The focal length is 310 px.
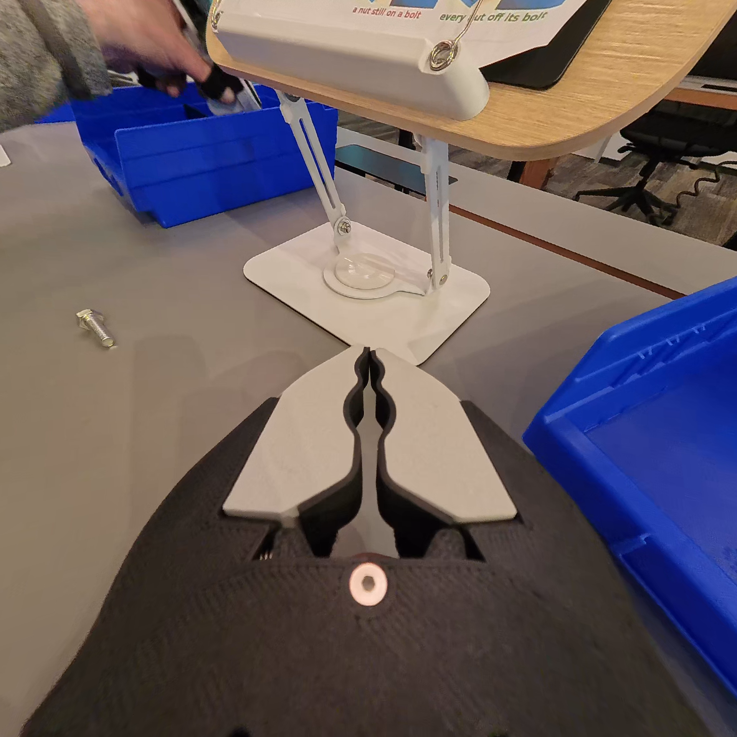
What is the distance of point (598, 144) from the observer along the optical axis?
294.4cm

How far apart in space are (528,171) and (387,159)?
93.41 inches

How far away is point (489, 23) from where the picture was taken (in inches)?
5.28

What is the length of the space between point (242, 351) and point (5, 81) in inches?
12.63

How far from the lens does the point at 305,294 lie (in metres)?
0.30

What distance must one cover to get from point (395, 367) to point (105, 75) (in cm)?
45.9

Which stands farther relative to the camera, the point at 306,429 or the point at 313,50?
the point at 313,50

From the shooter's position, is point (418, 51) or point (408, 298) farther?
point (408, 298)

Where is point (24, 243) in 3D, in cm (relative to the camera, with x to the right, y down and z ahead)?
(-39.3, -14.3, 35.3)

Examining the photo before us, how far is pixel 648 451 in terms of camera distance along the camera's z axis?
20.7 cm

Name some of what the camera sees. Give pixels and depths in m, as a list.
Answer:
- tilted wooden board (518, 119): 0.129 m
- silver bolt (95, 327): 0.254 m
- grey table (159, 399): 0.225 m

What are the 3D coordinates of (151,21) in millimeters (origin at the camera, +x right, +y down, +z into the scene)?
(-230, -367, 326)

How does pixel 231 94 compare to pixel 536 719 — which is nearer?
pixel 536 719

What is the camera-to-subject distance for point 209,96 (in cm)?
40.0

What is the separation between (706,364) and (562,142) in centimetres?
24.4

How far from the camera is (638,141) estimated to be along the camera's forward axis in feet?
5.32

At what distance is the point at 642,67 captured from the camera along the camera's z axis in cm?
10.9

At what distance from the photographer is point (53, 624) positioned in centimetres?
14.4
